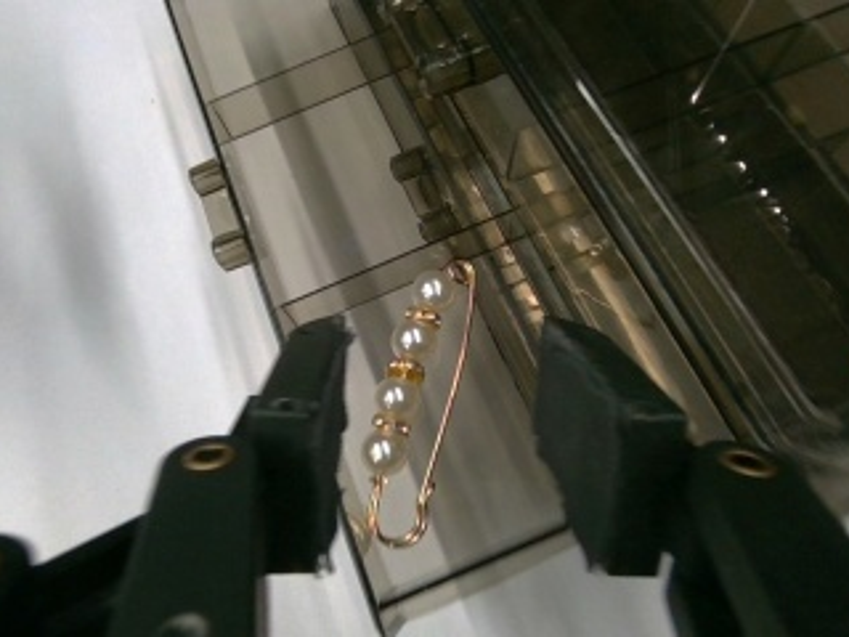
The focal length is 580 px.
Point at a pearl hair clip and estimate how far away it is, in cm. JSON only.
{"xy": [433, 290], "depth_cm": 15.6}
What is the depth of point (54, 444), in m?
0.20
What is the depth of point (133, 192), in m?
0.23
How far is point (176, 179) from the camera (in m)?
0.23
